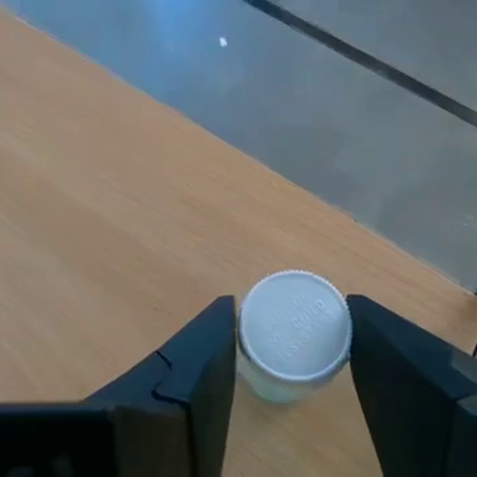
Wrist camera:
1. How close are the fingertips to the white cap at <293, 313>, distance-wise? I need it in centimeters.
1.3 cm from the fingertips.
